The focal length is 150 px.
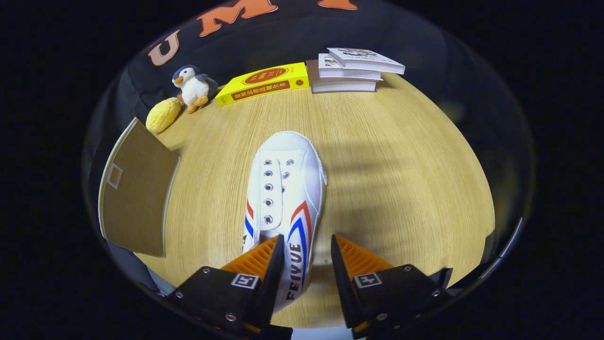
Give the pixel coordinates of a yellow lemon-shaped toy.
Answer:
(163, 114)

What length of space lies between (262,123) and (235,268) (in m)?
0.277

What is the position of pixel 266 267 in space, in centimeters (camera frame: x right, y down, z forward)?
(-2.8, 7.3, 8.8)

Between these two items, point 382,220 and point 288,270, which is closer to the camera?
point 288,270

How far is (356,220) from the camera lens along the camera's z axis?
17.2cm

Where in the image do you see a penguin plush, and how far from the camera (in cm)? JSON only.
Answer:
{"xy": [193, 87], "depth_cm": 32.2}

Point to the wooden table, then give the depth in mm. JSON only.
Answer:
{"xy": [377, 156], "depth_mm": 210}

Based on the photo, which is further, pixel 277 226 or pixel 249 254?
pixel 277 226

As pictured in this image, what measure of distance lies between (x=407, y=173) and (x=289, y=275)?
20.8 centimetres

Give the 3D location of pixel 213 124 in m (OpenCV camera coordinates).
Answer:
(-0.234, -0.145, 0.313)

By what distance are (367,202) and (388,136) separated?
13.5cm

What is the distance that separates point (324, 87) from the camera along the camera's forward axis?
0.987ft

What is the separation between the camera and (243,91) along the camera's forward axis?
1.071 feet

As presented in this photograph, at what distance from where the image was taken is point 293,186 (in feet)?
0.484

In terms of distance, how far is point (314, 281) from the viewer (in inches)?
5.60

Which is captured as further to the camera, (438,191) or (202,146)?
(202,146)

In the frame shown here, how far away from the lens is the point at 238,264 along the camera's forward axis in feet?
0.284

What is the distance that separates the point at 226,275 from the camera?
6.6 centimetres

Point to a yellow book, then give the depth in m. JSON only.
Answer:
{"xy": [264, 82], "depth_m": 0.316}

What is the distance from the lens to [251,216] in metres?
0.138

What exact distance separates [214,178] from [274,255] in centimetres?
19.2
